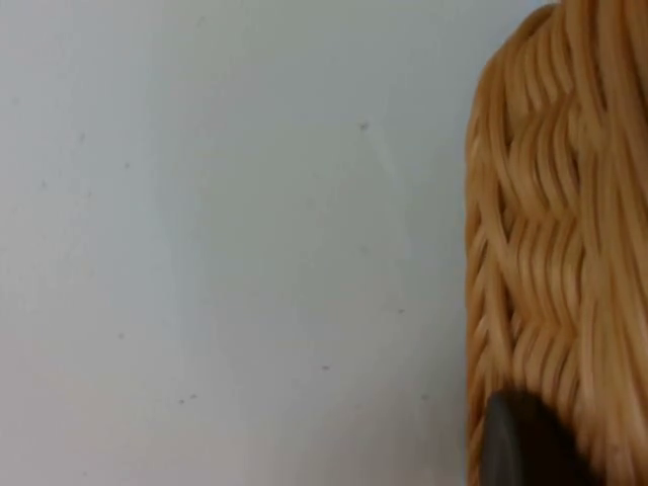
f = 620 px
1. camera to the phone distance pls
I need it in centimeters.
There isn't a phone in this view.
2. camera to the spot at (252, 398) distance pls
I need it in centimeters.
about 16.2 centimetres
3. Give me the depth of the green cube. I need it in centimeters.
This photo doesn't show any green cube.
